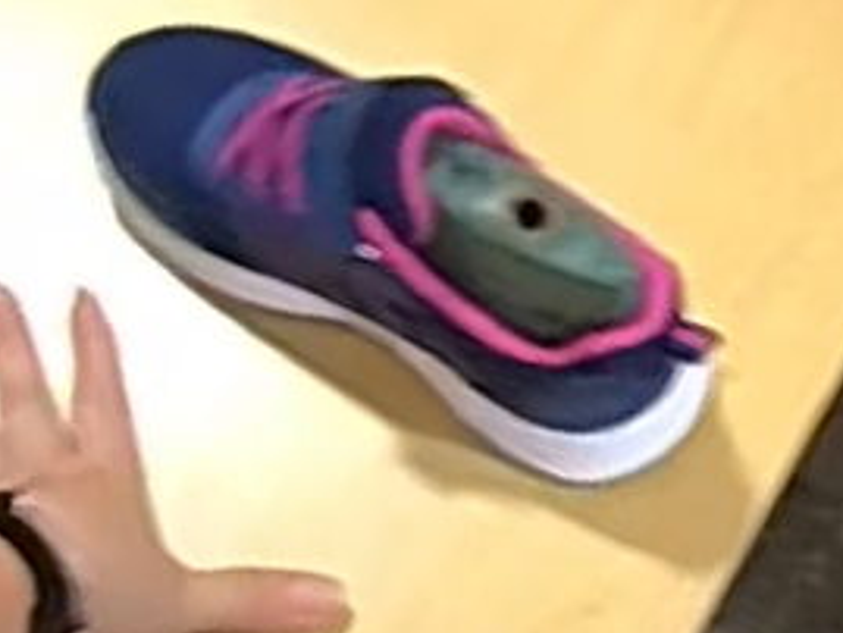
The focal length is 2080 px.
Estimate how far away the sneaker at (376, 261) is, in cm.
70.2
